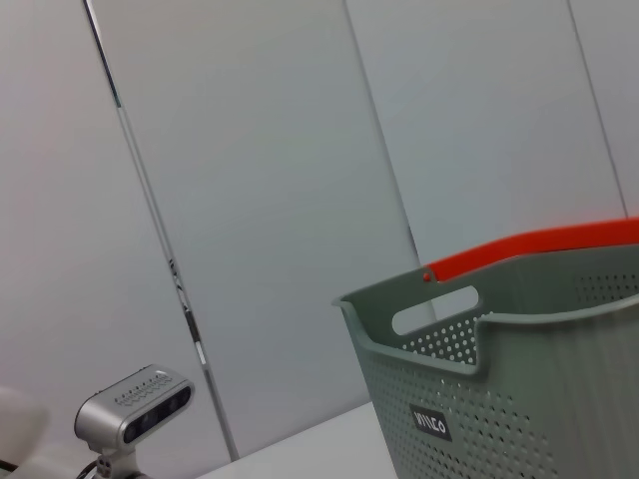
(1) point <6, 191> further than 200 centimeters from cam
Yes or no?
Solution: no
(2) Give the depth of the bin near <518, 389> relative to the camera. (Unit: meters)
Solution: roughly 0.355 meters
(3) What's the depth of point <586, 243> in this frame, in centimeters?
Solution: roughly 61.6 centimeters
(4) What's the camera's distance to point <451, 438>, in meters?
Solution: roughly 0.450 meters
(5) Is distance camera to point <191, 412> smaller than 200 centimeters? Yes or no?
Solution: yes
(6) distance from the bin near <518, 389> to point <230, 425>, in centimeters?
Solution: roughly 60.5 centimeters
